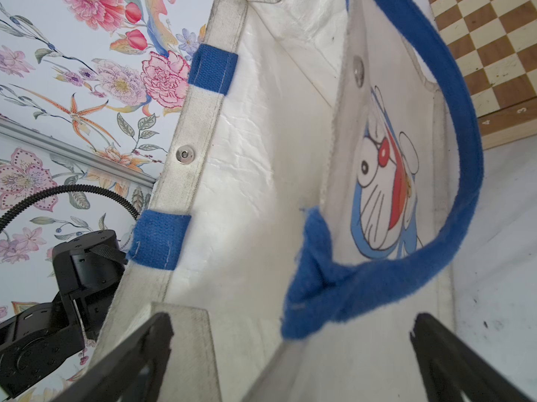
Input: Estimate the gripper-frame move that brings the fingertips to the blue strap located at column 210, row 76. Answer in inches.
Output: left: 2.9, up: 2.8, forward: 6.9
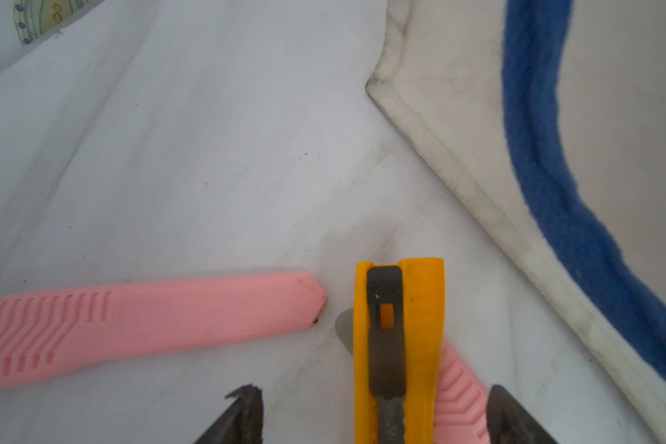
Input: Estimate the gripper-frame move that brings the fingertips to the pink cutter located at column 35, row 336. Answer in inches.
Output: left: 5.3, up: 0.1, forward: 1.0
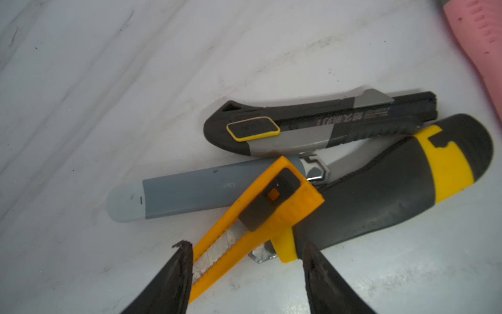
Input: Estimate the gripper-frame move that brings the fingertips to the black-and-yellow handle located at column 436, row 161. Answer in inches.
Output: right: 4.4, up: 1.4, forward: 1.1
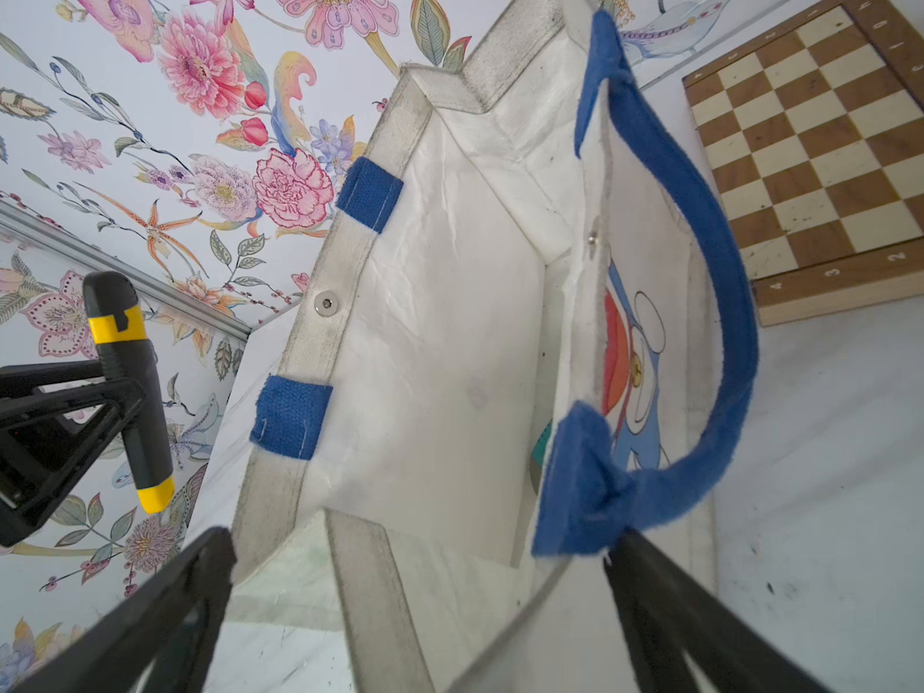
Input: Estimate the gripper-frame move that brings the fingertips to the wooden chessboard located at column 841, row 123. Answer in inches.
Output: right: 11.2, up: 3.5, forward: 9.1
